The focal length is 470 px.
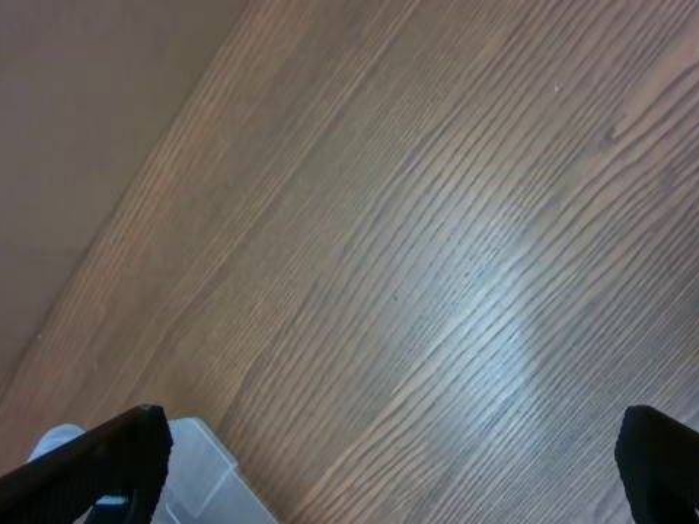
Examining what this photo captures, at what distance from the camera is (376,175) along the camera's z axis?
41.9 centimetres

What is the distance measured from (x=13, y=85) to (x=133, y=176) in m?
0.148

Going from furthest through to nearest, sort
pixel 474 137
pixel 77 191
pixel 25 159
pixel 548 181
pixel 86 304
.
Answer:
1. pixel 86 304
2. pixel 77 191
3. pixel 25 159
4. pixel 474 137
5. pixel 548 181

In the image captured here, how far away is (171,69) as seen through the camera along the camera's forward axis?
489 millimetres

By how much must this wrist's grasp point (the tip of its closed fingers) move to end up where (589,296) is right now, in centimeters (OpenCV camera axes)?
(17.1, -0.9, 24.4)

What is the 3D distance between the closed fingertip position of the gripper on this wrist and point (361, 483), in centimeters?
34.8

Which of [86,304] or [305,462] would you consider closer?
[305,462]

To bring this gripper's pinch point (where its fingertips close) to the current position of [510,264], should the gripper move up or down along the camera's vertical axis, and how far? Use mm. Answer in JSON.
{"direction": "up", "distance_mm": 33}

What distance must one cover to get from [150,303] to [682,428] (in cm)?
51.9

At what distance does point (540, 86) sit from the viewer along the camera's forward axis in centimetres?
36.3

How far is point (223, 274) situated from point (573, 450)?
349mm

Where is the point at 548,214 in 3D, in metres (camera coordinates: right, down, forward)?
(0.154, -0.037, 0.354)

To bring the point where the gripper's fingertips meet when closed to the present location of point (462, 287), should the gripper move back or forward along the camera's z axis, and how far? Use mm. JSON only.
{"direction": "forward", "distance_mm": 285}

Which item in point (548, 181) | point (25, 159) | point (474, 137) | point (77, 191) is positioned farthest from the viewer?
point (77, 191)

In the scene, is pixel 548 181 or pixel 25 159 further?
pixel 25 159

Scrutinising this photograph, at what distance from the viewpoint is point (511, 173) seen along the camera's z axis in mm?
369

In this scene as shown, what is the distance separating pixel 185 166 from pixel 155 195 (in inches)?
1.98

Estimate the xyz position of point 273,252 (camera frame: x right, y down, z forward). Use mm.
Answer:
(-72, -9, 459)

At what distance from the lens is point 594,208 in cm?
34.1

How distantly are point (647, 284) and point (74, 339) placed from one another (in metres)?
0.586

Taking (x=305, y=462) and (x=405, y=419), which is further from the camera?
(x=305, y=462)

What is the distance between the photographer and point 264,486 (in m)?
0.446

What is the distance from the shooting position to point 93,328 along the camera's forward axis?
555 millimetres

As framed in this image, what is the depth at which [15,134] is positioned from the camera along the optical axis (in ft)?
1.427

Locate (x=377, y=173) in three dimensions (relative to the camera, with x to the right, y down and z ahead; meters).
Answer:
(0.026, -0.078, 0.418)

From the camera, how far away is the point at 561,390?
34.2cm

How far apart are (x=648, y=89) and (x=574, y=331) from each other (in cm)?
18.8
